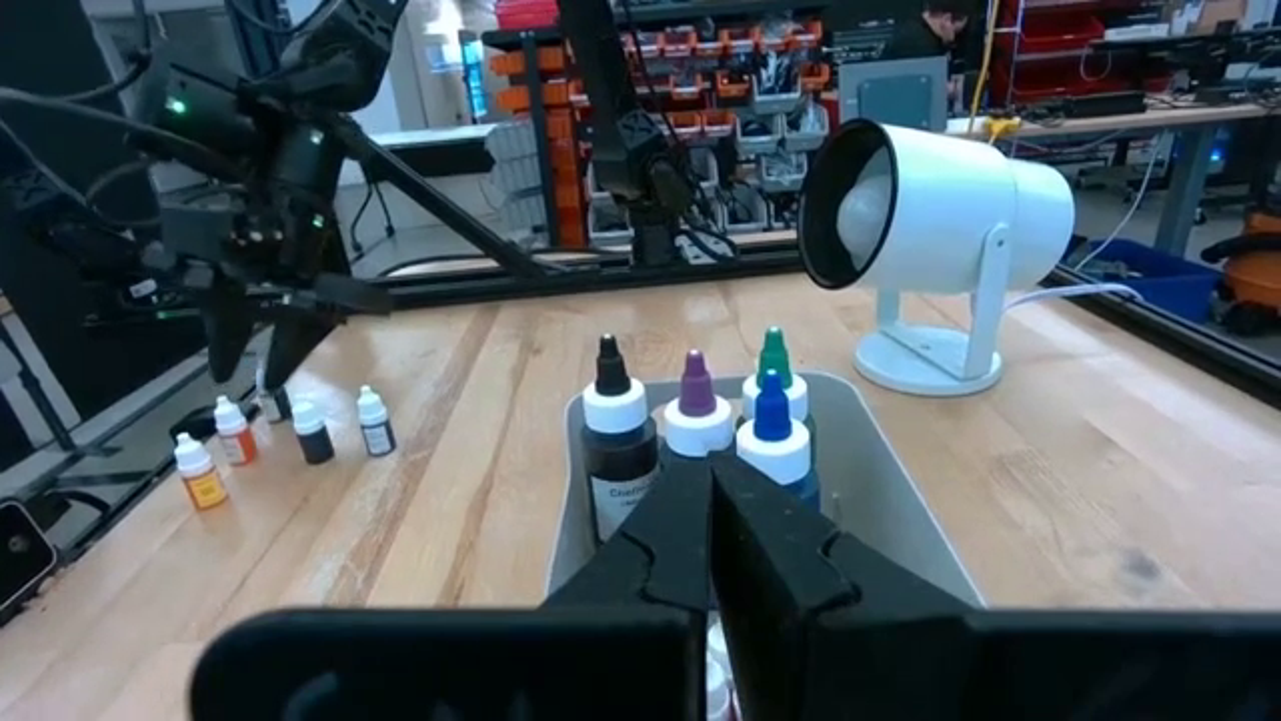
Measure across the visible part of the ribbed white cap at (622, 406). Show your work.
Physical size ≈ 2.7 cm
Endpoints: (585, 410), (647, 404)
Apparent size = √((647 − 585)² + (410 − 404)²) = 62 px
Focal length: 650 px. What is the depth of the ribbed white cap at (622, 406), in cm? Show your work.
Depth = focal length × physical size / apparent size = 650 × 2.7 / 62 = 28.3 cm
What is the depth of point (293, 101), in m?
0.463
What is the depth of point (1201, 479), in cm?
34.5
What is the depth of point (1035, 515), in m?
0.333
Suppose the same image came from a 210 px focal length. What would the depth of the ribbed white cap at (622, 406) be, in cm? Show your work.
Depth = focal length × physical size / apparent size = 210 × 2.7 / 62 = 9.1 cm
